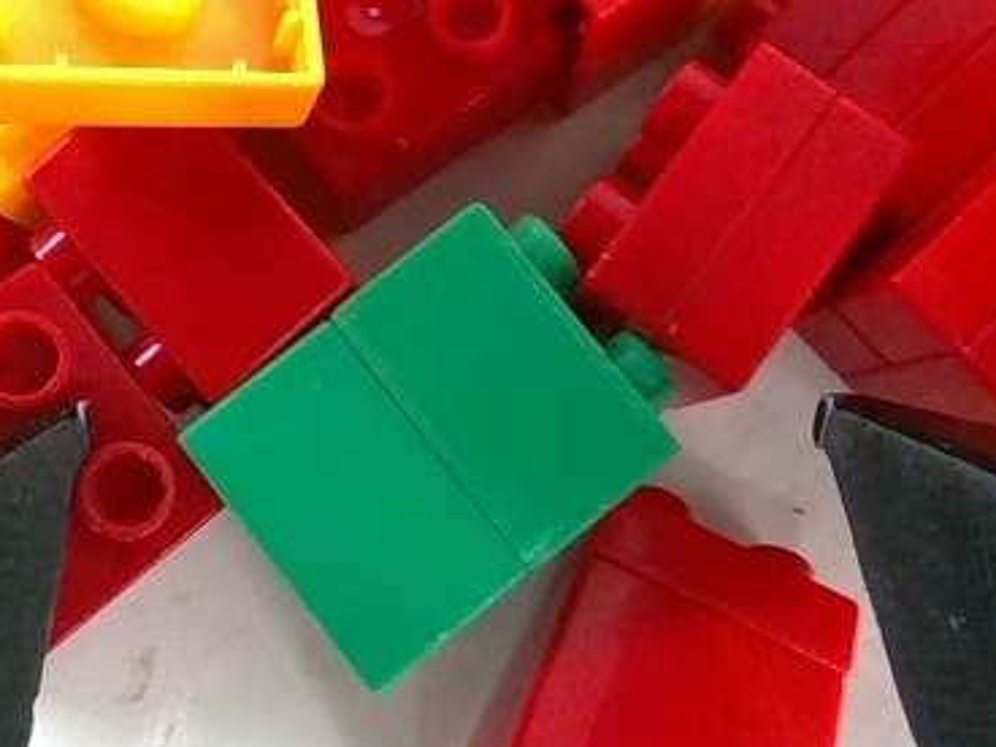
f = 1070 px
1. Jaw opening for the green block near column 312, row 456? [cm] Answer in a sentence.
The span of the green block near column 312, row 456 from edge to edge is 1.8 centimeters.
